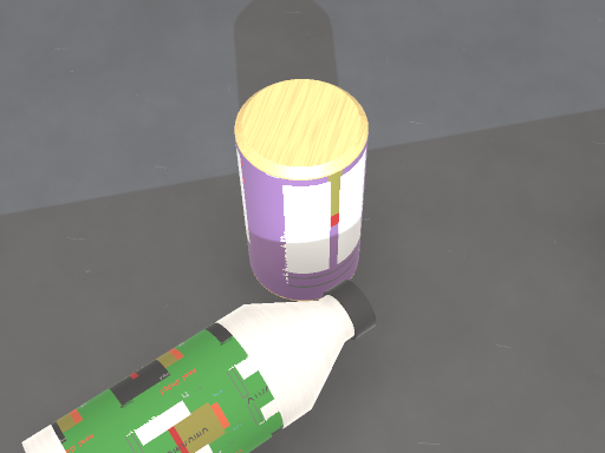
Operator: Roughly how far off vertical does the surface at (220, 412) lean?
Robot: about 54 deg
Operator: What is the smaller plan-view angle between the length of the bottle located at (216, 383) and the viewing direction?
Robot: about 55 deg
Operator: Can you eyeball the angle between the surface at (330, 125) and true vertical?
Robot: about 90 deg
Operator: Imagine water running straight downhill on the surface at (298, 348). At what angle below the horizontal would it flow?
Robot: about 39 deg
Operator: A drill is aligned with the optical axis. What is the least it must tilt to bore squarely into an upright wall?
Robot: about 55 deg
